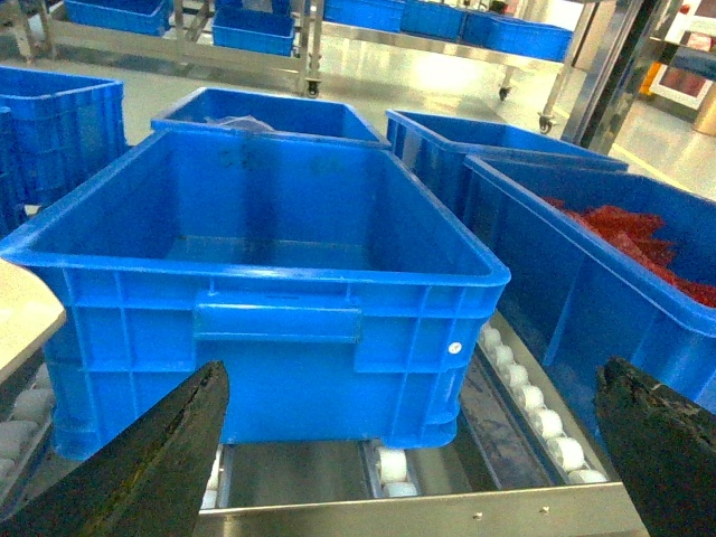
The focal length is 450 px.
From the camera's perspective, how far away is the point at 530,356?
1.829 feet

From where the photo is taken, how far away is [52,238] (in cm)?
29.0

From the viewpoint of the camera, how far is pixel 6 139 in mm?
595

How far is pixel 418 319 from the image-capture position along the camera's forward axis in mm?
302

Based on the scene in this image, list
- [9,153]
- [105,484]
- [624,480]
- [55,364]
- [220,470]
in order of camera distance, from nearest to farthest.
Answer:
[105,484], [624,480], [55,364], [220,470], [9,153]

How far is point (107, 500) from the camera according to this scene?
6.1 cm

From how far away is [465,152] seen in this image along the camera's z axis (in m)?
0.719

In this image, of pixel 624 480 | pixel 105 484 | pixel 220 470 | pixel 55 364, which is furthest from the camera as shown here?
pixel 220 470

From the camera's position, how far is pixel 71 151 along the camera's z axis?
0.740 meters

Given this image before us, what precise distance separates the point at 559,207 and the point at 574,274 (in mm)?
353

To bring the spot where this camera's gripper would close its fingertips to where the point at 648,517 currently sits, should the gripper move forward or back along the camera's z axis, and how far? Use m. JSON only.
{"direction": "back", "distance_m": 0.019}

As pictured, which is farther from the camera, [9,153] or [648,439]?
[9,153]

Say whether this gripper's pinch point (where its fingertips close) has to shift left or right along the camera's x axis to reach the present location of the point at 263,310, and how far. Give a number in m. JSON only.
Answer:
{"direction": "left", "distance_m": 0.071}

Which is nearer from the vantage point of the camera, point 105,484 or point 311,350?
point 105,484

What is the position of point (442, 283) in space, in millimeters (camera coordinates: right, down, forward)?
(48, 6, 290)

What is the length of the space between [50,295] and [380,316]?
0.186m

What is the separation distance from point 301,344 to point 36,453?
0.230 m

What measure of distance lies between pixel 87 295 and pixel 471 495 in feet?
0.944

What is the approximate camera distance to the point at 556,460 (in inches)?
16.11

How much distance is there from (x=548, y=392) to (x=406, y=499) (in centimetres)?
25.5

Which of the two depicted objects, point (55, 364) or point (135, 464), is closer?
point (135, 464)

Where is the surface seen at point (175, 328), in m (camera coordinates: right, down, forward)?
(-0.121, 0.034, 0.279)

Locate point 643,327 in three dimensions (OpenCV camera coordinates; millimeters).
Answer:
(223, 44, 360)

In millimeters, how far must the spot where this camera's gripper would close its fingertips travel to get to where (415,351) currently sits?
225

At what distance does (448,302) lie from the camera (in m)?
0.304

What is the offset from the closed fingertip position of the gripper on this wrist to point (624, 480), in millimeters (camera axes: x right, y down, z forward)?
(42, 18, -14)

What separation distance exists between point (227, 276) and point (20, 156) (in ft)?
1.910
